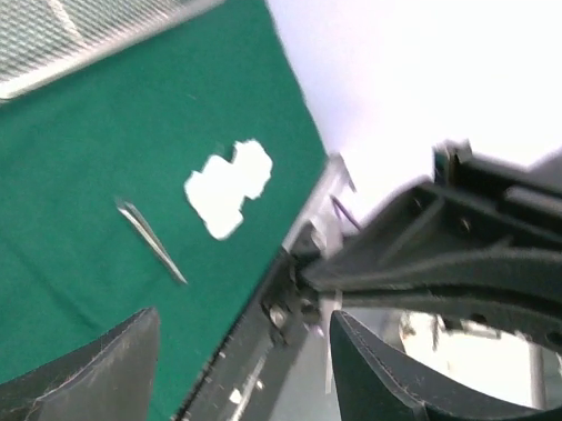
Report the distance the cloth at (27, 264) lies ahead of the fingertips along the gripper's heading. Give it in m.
The along-axis distance from the fingertips to the cloth at (27, 264) works out to 0.137 m.

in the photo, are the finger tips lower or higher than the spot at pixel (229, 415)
The finger tips are higher in the photo.

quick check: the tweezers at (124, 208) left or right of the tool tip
From the hand's current position, the tweezers at (124, 208) is to the left.

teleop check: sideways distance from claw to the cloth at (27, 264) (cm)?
The left/right gap between the gripper fingers and the cloth at (27, 264) measures 17.9 cm to the left.

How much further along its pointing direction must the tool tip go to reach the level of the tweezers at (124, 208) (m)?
Counting only the direction the gripper points, the tweezers at (124, 208) is ahead of the jaw tips by 0.232 m.

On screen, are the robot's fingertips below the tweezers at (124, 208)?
Yes.

